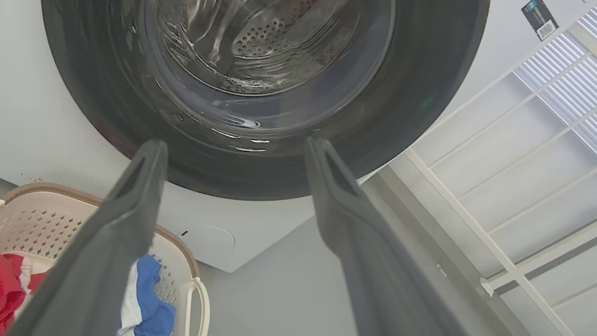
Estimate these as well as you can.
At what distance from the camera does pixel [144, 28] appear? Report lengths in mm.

398

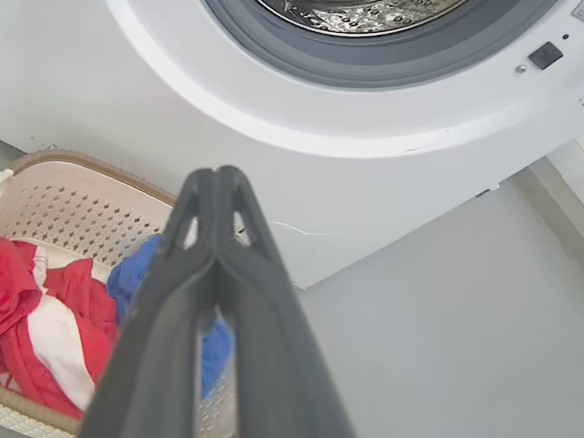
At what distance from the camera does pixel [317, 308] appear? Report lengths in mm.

813

